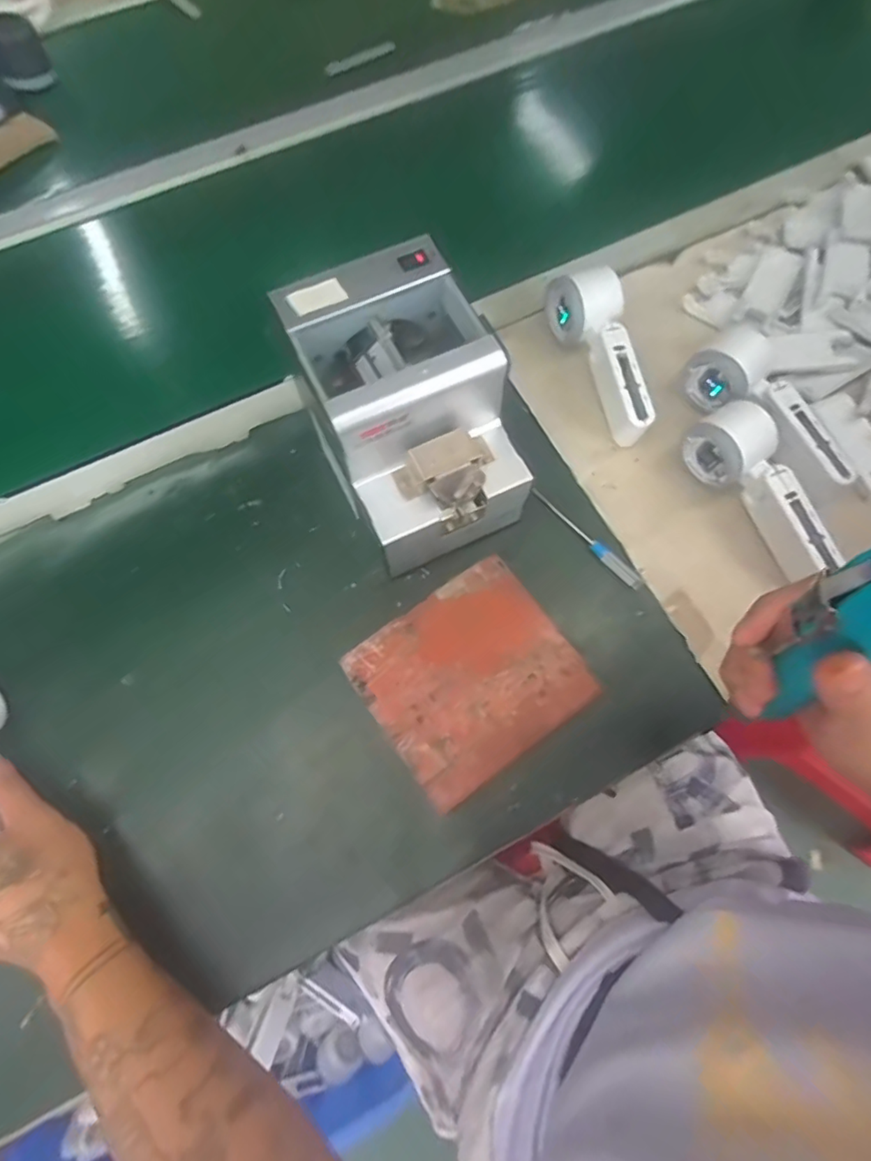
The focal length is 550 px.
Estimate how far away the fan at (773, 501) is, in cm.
45.3
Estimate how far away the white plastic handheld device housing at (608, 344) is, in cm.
50.0
